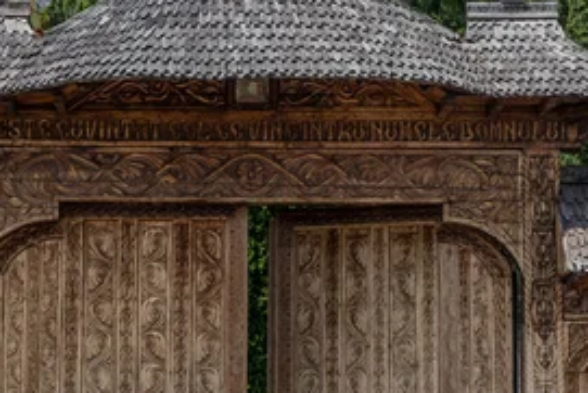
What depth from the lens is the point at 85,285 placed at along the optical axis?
42.8 ft

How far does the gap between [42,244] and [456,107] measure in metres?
3.44

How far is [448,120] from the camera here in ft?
41.7

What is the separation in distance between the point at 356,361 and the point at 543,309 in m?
1.71

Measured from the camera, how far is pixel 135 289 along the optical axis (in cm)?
1306

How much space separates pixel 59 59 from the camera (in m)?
12.2

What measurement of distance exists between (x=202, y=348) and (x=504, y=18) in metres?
3.57

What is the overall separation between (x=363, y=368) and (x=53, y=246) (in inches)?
108

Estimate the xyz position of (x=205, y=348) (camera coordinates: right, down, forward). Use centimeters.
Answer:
(-71, 121, 1304)

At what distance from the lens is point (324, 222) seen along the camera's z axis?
13715mm

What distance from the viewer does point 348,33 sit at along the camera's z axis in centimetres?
1218

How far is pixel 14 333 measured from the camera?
42.3 ft

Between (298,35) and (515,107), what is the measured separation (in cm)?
185

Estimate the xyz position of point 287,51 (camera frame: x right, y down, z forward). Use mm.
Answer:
(-47, -1047, 11862)

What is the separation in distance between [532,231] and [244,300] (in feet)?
7.59

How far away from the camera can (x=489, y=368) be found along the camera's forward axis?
43.3 feet

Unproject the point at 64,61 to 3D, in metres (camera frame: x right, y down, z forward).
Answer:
(-1.69, -0.99, 12.09)

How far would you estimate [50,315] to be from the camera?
12970 millimetres
